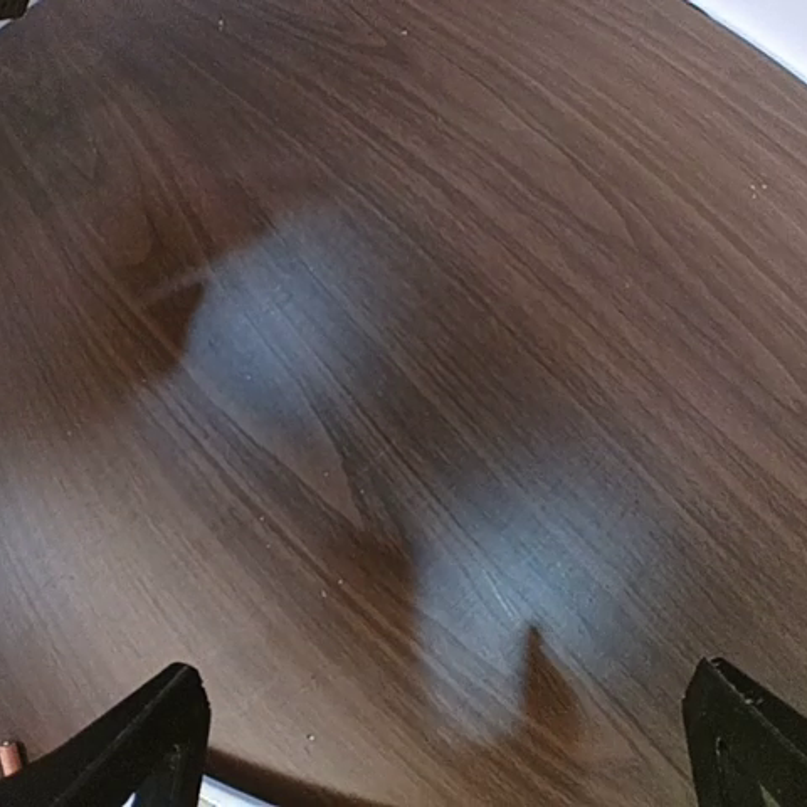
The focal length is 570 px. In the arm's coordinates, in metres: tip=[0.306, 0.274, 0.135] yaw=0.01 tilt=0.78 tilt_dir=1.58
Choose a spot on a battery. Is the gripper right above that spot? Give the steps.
Battery: pixel (9, 757)
Going straight down, the gripper lands at: (447, 654)
Gap right in the picture ~ -0.209 m
Gap up in the picture ~ -0.074 m
Picture right, in the arm's axes = (cos(yaw), sin(yaw)) = (cos(0.01), sin(0.01)) = (1.000, 0.010)
Picture up, in the arm's axes = (-sin(yaw), cos(yaw)) = (-0.010, 1.000)
Move = gap right * picture right + gap up * picture up = -0.209 * (1.000, 0.010) + (-0.074) * (-0.010, 1.000) = (-0.208, -0.076) m
Target = tip + move = (0.306, 0.274) + (-0.208, -0.076) = (0.098, 0.198) m
Distance to move = sqrt((-0.208)**2 + (-0.076)**2) = 0.221 m
Lined up (within 0.02 m)? 0.221 >= 0.02, so no
